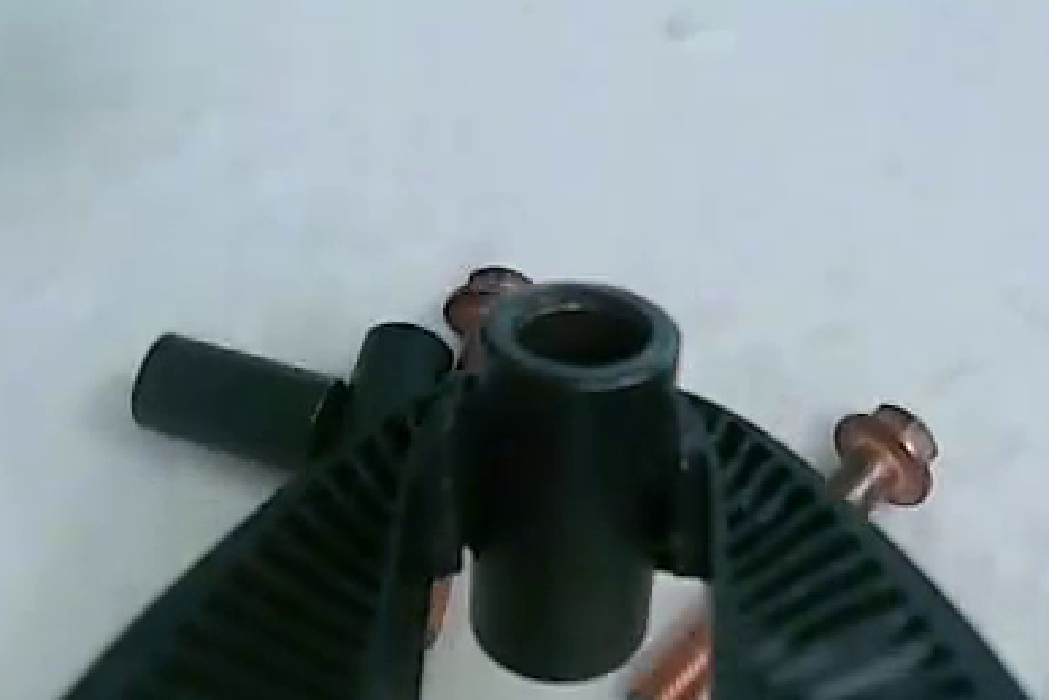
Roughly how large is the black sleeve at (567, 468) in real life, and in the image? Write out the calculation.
Real size: about 4.4 cm
Edges: (526, 676), (605, 283)
Apparent size = sqrt((605 - 526)^2 + (676 - 283)^2) = 401 px
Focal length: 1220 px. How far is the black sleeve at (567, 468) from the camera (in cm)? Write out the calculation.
Depth = focal length * real size / apparent size = 1220 * 4.4 / 401 = 13.4 cm
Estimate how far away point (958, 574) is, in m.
0.228
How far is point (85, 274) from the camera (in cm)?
25.9
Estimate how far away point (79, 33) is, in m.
0.312
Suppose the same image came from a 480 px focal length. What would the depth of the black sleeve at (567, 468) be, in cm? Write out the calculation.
Depth = focal length * real size / apparent size = 480 * 4.4 / 401 = 5.3 cm
